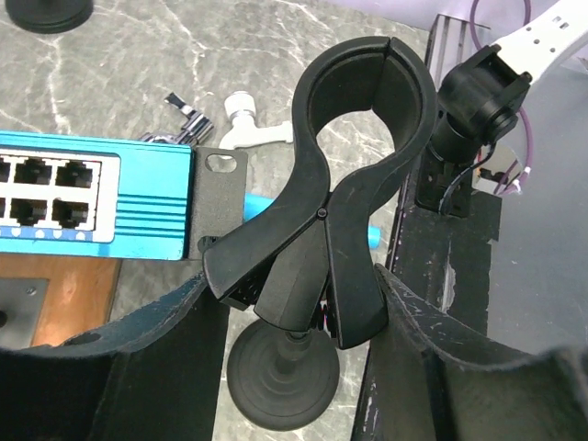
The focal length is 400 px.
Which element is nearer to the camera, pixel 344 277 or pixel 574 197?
pixel 344 277

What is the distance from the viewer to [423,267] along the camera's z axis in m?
0.454

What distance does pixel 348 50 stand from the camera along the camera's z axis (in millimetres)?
129

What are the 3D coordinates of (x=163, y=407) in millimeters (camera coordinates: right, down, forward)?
(-27, 38, 83)

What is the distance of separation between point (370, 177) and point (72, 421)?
0.298 feet

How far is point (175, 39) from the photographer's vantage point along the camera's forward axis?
590 millimetres

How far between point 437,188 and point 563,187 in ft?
0.635

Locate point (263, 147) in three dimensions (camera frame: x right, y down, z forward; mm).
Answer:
(-38, -94, 515)

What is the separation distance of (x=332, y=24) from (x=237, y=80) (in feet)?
0.646

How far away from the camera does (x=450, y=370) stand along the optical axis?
61mm

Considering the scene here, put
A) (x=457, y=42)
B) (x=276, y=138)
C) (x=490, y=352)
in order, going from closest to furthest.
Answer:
(x=490, y=352) → (x=276, y=138) → (x=457, y=42)

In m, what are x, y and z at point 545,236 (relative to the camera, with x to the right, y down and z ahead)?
(0.322, 0.021, 0.485)

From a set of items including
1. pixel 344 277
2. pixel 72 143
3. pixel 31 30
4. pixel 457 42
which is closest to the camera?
pixel 344 277

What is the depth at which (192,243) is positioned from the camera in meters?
0.145

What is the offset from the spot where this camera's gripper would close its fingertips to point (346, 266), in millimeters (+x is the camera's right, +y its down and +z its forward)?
(11, -5, -39)

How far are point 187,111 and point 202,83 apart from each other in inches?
3.23

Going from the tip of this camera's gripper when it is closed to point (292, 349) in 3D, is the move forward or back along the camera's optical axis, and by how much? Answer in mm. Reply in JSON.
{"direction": "forward", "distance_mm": 238}

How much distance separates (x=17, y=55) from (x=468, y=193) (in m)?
0.625

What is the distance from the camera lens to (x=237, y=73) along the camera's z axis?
569 millimetres

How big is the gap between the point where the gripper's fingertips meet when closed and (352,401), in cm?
29.3

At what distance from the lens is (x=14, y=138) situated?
0.144m

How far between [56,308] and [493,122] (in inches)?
18.84

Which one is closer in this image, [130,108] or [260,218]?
[260,218]

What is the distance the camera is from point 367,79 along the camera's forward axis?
0.460 ft

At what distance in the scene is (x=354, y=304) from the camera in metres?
0.108

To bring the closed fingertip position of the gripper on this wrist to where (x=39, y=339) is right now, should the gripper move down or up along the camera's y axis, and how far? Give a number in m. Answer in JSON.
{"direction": "down", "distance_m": 0.093}
